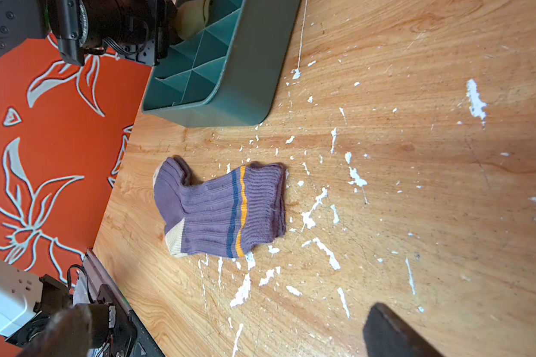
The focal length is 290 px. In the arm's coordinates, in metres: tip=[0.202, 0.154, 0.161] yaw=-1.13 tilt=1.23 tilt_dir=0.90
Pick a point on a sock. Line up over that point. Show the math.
Sock: at (224, 214)
Spot straight below the gripper: (416, 326)
Gap right in the image ≈ -0.170 m
Gap up in the image ≈ 0.112 m
Image right, in the arm's axes = (cos(yaw), sin(yaw)) = (cos(-1.13), sin(-1.13)) = (0.427, -0.904)
Image up, in the arm's axes = (-sin(yaw), cos(yaw)) = (0.904, 0.427)
Move = gap right × image right + gap up × image up = -0.170 × (0.427, -0.904) + 0.112 × (0.904, 0.427) = (0.029, 0.202) m
Goal = tip + move = (0.202, 0.154) + (0.029, 0.202) = (0.231, 0.356) m
Distance to move = √(0.029² + 0.202²) = 0.204 m
Lined up before moving (within 0.02 m)? 0.204 ≥ 0.02, so no
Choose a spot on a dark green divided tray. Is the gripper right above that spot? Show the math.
Dark green divided tray: at (239, 80)
Spot straight below the gripper: (416, 326)
Gap right in the image ≈ -0.081 m
Gap up in the image ≈ 0.214 m
Image right, in the arm's axes = (cos(yaw), sin(yaw)) = (cos(-1.13), sin(-1.13)) = (0.427, -0.904)
Image up, in the arm's axes = (-sin(yaw), cos(yaw)) = (0.904, 0.427)
Move = gap right × image right + gap up × image up = -0.081 × (0.427, -0.904) + 0.214 × (0.904, 0.427) = (0.159, 0.165) m
Goal = tip + move = (0.202, 0.154) + (0.159, 0.165) = (0.361, 0.319) m
Distance to move = √(0.159² + 0.165²) = 0.229 m
Lined up (within 0.02 m)? 0.229 ≥ 0.02, so no
